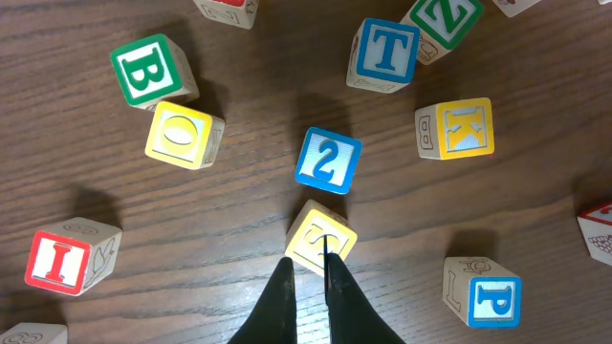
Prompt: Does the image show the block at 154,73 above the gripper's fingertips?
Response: Yes.

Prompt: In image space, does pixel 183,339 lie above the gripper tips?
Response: No.

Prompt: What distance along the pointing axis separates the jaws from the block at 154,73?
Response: Still 3.6 inches.

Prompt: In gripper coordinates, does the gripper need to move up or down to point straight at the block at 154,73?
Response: It's up.

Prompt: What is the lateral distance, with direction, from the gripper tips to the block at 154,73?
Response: Should be 3.0 inches left.

